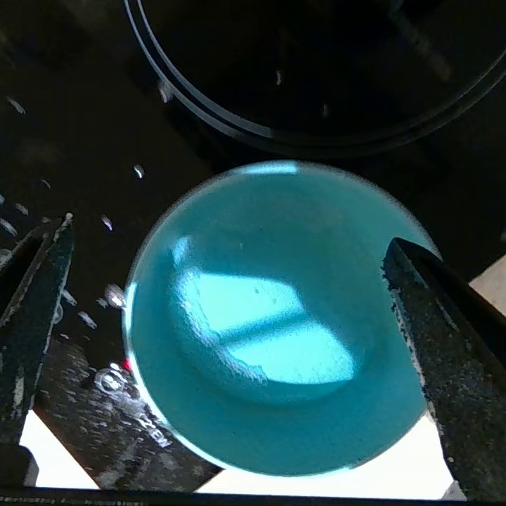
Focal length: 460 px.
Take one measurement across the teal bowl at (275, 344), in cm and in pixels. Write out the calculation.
Actual size ≈ 11.2 cm
Endpoints: (266, 474), (289, 162)
Apparent size = √((289 - 266)² + (474 - 162)²) = 313 px
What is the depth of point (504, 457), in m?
0.07
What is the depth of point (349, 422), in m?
0.18
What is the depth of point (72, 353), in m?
0.23
